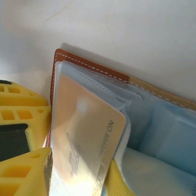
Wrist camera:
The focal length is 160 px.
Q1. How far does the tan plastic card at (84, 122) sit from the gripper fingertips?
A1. Approximately 2.2 cm

